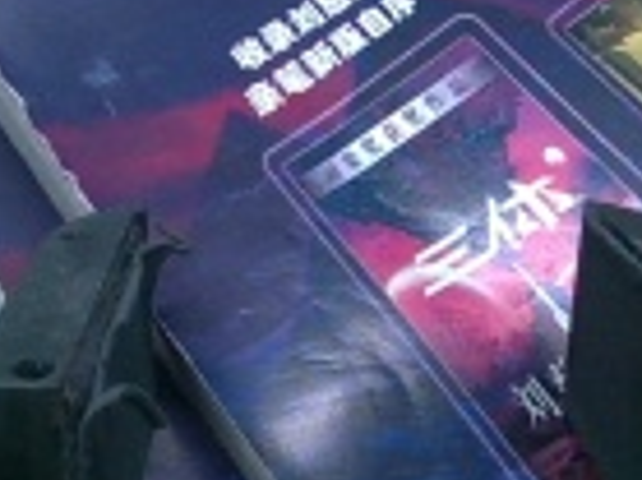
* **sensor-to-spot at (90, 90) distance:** 10.5 cm
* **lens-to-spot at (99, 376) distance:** 7.2 cm
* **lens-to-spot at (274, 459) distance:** 8.6 cm
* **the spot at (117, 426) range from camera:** 7.6 cm
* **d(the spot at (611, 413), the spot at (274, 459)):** 2.9 cm
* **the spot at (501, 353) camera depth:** 9.6 cm
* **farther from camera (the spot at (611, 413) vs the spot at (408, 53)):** the spot at (408, 53)
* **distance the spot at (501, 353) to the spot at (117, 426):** 3.8 cm
